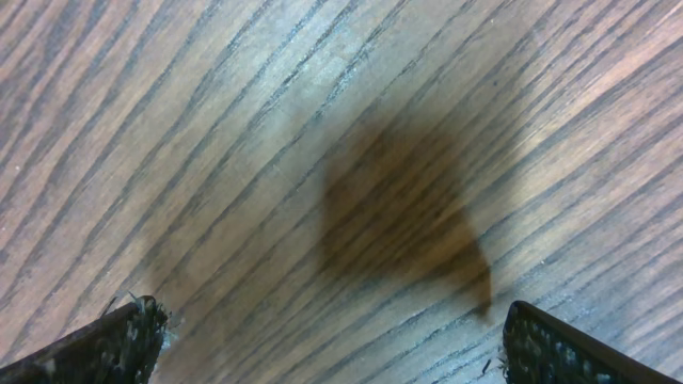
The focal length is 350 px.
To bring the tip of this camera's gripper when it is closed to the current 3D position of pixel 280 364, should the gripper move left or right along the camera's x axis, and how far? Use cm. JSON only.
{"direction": "left", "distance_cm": 1.9}

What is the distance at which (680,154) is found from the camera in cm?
9.4

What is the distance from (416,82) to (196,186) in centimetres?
7.2

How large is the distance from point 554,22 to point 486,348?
0.096 meters

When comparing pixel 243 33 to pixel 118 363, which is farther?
pixel 243 33

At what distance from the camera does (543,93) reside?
0.094m

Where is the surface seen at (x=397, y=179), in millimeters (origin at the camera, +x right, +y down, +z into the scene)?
(17, -3, 101)

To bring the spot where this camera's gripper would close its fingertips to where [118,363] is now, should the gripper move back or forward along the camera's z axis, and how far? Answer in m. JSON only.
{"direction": "back", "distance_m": 0.020}

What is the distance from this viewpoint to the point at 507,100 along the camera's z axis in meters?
0.095

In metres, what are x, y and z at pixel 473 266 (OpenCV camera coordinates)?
(0.041, 0.023, 0.104)

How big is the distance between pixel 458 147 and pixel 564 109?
0.099ft

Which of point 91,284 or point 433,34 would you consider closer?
point 433,34

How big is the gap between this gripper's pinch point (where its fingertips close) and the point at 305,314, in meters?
0.019

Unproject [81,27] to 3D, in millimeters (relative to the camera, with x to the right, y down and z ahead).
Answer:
(-75, -48, 100)

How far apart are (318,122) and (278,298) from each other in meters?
0.057

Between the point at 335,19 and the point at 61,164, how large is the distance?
0.095m

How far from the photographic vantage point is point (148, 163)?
0.105 metres

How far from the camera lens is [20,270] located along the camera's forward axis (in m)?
0.115

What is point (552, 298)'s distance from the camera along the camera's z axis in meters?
0.104

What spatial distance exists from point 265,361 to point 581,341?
0.090 m

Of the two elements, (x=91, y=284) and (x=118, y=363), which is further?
(x=91, y=284)

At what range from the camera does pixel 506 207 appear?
0.100 meters

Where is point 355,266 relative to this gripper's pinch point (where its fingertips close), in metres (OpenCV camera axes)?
(0.006, -0.012, 0.012)

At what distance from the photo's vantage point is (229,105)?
10.1 centimetres

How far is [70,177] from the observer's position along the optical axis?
10.8 centimetres
